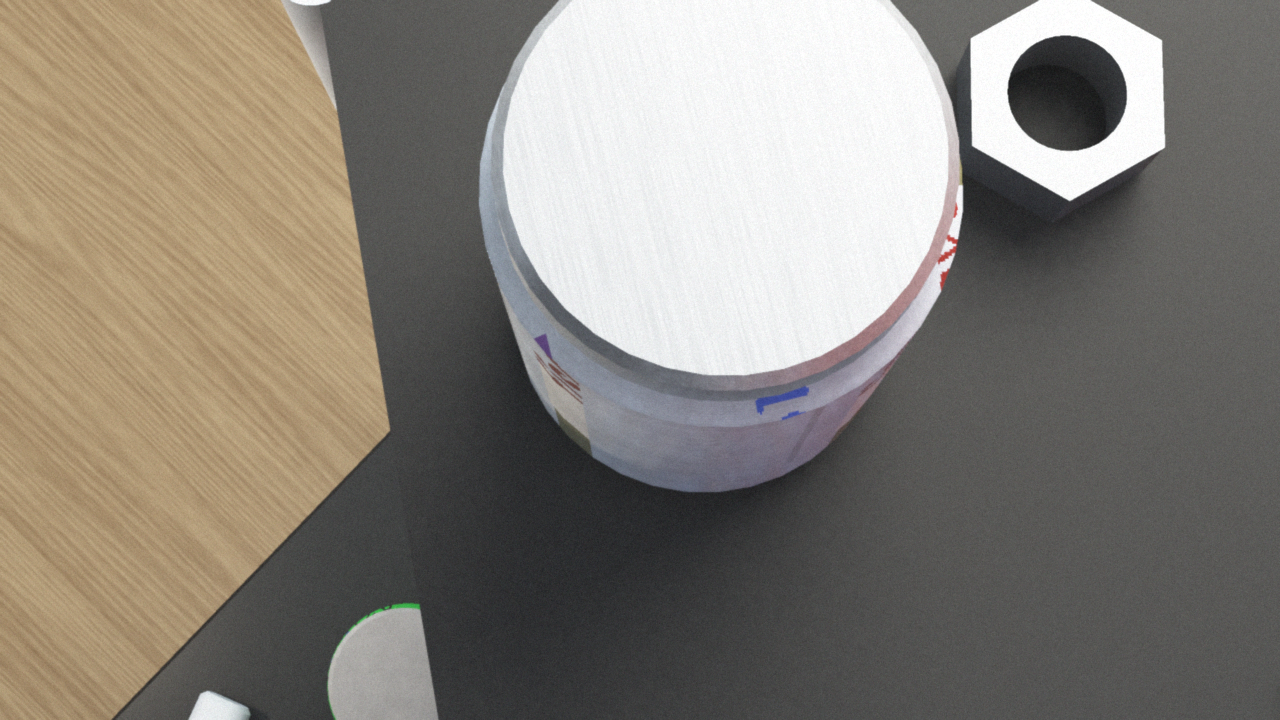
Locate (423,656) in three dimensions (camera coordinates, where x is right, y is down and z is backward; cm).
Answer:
(-9.1, 12.5, -91.9)

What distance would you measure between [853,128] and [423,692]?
0.626 metres

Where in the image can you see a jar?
(718, 224)

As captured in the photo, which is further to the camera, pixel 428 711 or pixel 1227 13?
pixel 428 711

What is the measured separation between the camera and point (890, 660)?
442mm

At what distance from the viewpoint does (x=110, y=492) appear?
5.524ft

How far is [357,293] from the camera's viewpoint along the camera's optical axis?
170.9 cm

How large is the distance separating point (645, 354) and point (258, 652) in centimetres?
74.2

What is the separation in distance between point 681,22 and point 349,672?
62.8cm

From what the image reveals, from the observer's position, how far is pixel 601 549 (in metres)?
0.445

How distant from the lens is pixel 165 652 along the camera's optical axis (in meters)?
1.664

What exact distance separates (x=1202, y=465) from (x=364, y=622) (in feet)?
1.755

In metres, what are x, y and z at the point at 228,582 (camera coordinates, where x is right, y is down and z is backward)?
(-0.315, 0.170, -1.673)

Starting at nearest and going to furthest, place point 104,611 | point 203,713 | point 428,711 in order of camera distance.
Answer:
point 428,711 < point 203,713 < point 104,611

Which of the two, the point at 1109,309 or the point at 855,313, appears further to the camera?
the point at 1109,309

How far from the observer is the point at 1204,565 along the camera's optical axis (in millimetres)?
445

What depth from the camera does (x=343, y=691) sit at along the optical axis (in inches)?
36.08

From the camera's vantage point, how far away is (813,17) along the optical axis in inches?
13.02
